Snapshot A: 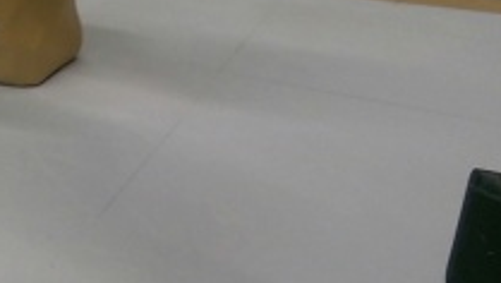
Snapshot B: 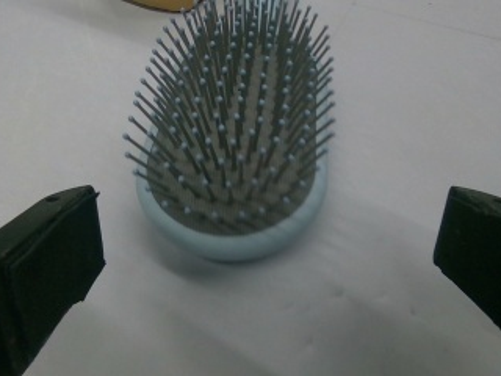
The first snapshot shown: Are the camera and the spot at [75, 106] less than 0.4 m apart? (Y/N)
Y
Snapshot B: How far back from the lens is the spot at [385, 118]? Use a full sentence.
The spot at [385, 118] lies at roughly 0.160 m from the camera.
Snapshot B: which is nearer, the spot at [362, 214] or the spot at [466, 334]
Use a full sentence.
Of the spot at [362, 214] and the spot at [466, 334], the one in front from the camera's view is the spot at [466, 334].
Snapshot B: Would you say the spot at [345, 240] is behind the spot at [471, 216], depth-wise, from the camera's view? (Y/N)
Y
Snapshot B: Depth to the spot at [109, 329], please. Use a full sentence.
The camera sees the spot at [109, 329] at a depth of 0.107 m.
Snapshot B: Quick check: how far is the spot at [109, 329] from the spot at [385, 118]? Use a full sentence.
Measured point to point, the spot at [109, 329] and the spot at [385, 118] are 0.143 m apart.
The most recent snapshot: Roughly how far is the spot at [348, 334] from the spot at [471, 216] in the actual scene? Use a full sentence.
The direct distance between the spot at [348, 334] and the spot at [471, 216] works out to 0.055 m.
